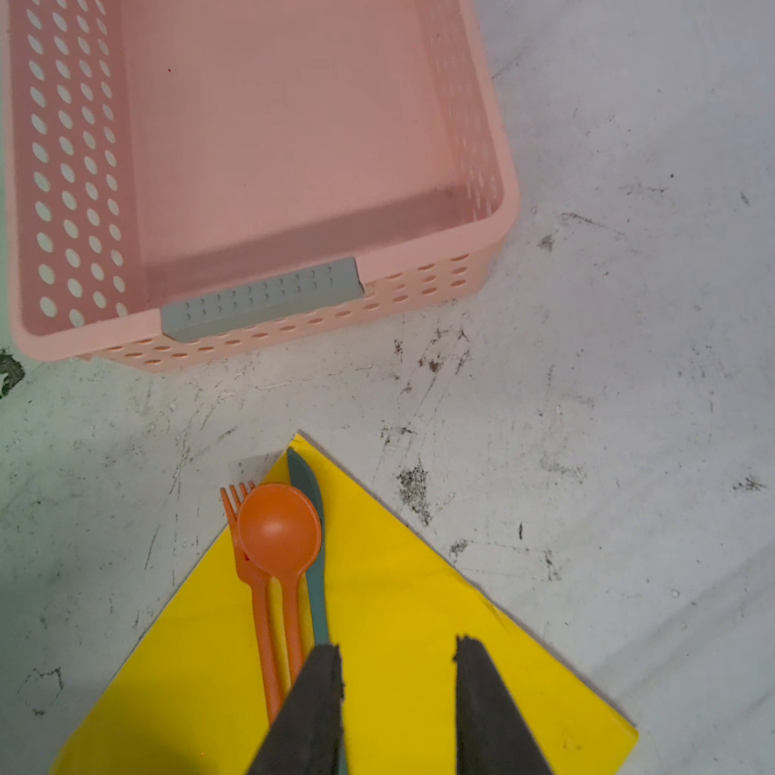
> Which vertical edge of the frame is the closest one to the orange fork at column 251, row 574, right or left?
Left
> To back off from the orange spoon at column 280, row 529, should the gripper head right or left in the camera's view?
Right
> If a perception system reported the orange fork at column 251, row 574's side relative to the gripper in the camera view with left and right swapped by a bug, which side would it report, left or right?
Right
